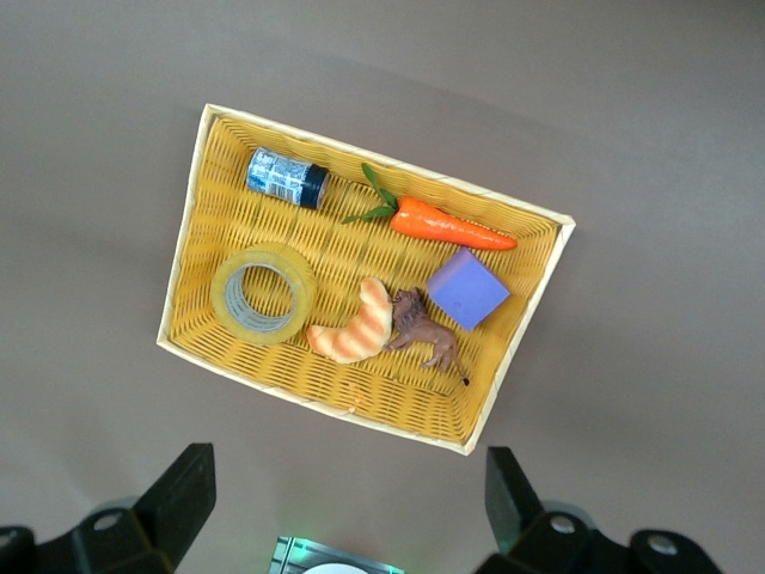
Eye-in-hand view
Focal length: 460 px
If a wiper moved leftward across the whole photo, which would it pass later, the tape or the brown toy animal?

The tape.

Which way, right or left, should you tell someone standing in front of the camera and facing it to turn so the tape is straight ahead?

Right.

Is the arm more likely to bump nearby things while moving the yellow basket located at (386, 394) than while moving the tape?

Yes.

